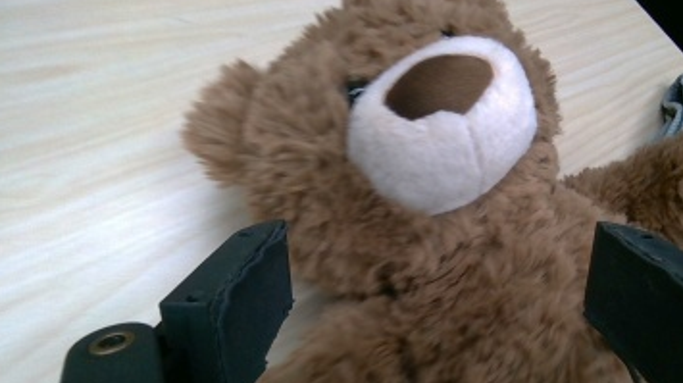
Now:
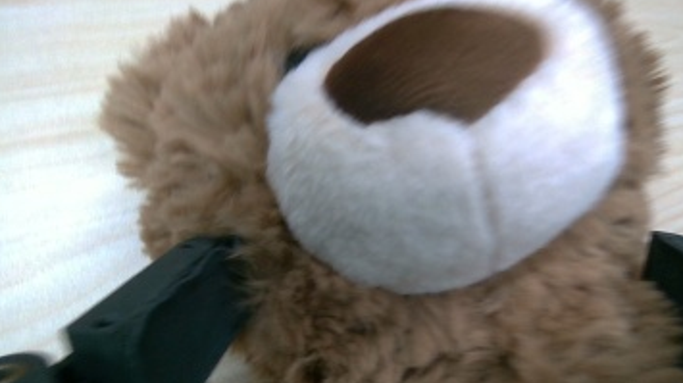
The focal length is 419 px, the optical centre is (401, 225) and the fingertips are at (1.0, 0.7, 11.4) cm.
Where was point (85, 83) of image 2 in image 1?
[138, 126]
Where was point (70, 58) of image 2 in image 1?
[119, 109]
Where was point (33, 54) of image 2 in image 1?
[87, 112]
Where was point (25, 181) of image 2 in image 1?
[117, 208]
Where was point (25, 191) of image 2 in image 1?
[120, 215]
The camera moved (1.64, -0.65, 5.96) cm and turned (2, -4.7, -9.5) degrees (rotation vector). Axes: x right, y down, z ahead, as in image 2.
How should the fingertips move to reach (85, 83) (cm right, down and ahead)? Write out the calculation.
In image 1: (138, 126)
Lens distortion: small
Corrected for the turn = (138, 126) rotated by (-2, 4.7, 9.5) degrees = (203, 108)
Disparity in x = 203 - 85 = 118 px
Pixels from centre = 203 - 401 = -198 px
Depth = (focal length · move right - pixels from centre · move ahead) / disparity = (419 · 1.64 - (-198) · 5.96) / 118 = (687.16 - (-1180.08)) / 118 = 1867.24 / 118 = 15.8 cm
Right of the camera ≈ -12.1 cm
Down from the camera ≈ -5.4 cm
From the fingertips = (right, down, depth) - fingertips = (-12.1, -5.4, 15.8) - (1.0, 0.7, 11.4) = (-13.1, -6.1, 4.4) cm
If I closed now, would that point be between the fingertips? no
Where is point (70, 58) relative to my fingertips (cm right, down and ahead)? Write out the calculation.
In image 1: (119, 109)
Lens distortion: small
Corrected for the turn = (119, 109) rotated by (-2, 4.7, 9.5) degrees = (189, 90)
Disparity in x = 189 - 70 = 119 px
Pixels from centre = 189 - 401 = -212 px
Depth = (focal length · move right - pixels from centre · move ahead) / disparity = (419 · 1.64 - (-212) · 5.96) / 119 = (687.16 - (-1263.52)) / 119 = 1950.68 / 119 = 16.4 cm
Right of the camera ≈ -13.1 cm
Down from the camera ≈ -6.6 cm
From the fingertips = (right, down, depth) - fingertips = (-13.1, -6.6, 16.4) - (1.0, 0.7, 11.4) = (-14.1, -7.3, 5.0) cm
If I closed now, would that point be between the fingertips? no
